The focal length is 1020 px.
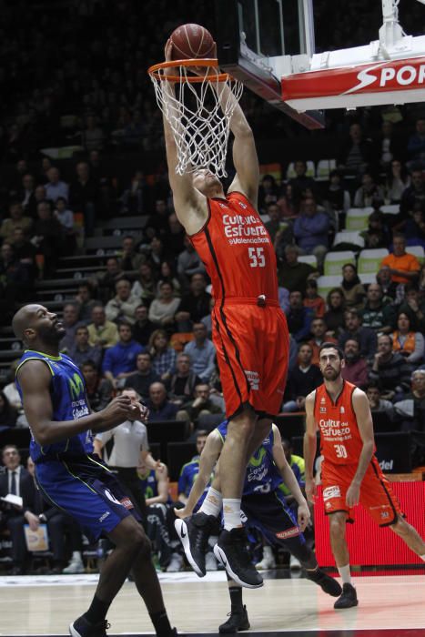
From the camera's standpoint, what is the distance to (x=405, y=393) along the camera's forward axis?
1184cm

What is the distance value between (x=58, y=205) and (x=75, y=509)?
12.4 meters

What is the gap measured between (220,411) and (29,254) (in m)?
5.97

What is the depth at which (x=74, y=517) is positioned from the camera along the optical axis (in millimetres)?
5559

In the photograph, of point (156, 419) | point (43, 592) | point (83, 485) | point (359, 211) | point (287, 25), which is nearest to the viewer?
point (83, 485)

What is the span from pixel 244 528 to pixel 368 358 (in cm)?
708

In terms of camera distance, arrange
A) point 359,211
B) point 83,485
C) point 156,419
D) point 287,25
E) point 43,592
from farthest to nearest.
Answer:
point 359,211 > point 156,419 > point 43,592 > point 287,25 > point 83,485

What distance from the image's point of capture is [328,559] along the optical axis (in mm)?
9891

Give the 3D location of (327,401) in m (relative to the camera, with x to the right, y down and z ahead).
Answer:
(0.94, 0.68, 8.38)

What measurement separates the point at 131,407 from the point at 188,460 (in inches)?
259

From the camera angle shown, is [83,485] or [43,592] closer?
[83,485]

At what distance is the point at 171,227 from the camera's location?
16.2 meters

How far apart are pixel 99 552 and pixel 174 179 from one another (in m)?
6.86

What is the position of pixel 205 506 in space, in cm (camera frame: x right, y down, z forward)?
(-4, 112, 612)

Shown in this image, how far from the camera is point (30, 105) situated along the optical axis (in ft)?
68.2

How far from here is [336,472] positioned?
27.2 ft

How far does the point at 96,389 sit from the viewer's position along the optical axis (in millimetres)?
13594

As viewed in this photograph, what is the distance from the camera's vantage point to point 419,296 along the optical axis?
12.8 metres

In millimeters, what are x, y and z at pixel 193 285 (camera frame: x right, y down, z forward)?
(-272, -473, 14602)

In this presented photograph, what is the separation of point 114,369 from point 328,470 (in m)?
6.28

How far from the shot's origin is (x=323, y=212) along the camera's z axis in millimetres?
14984

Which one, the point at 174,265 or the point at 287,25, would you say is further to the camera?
the point at 174,265

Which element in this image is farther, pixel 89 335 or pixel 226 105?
pixel 89 335
